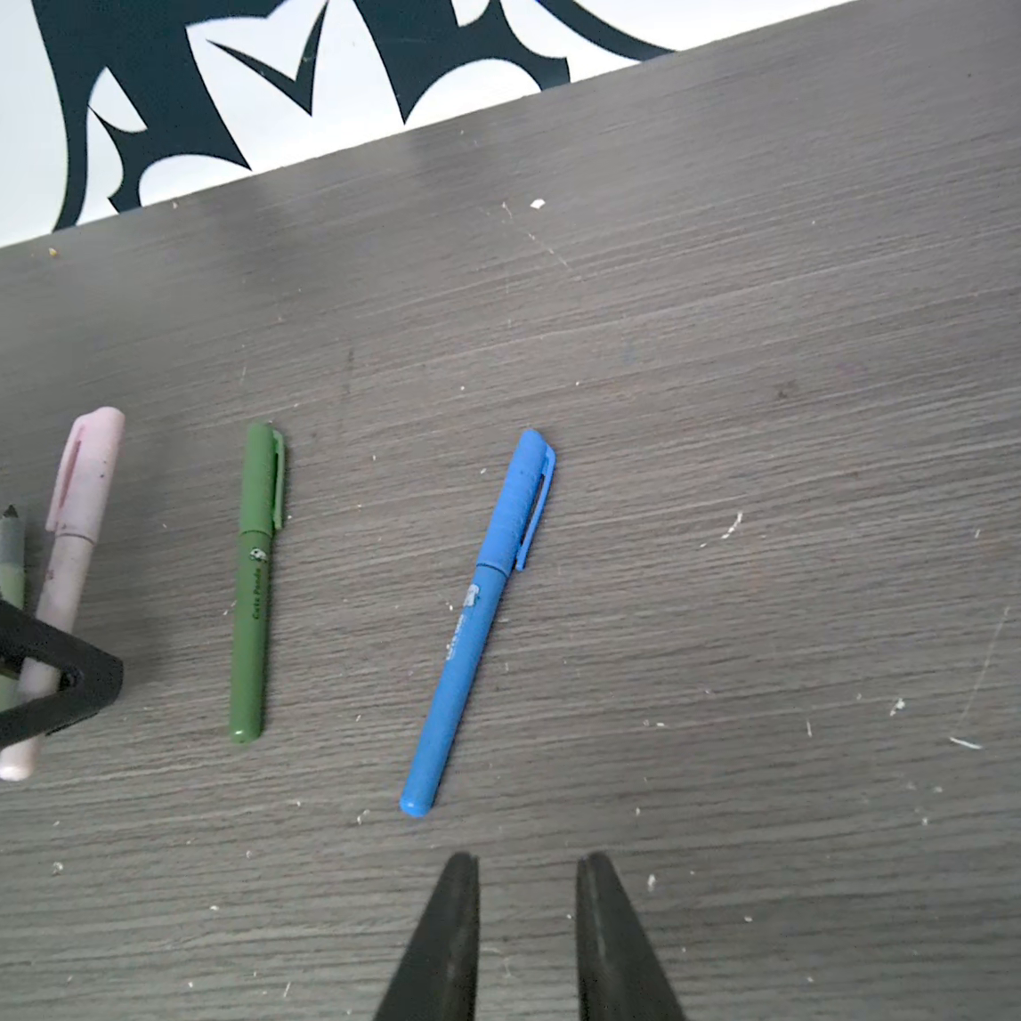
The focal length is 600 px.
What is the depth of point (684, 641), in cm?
20.1
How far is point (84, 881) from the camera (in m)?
0.212
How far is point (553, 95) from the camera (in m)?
0.381
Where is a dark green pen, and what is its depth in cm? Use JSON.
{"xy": [255, 584], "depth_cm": 24.2}
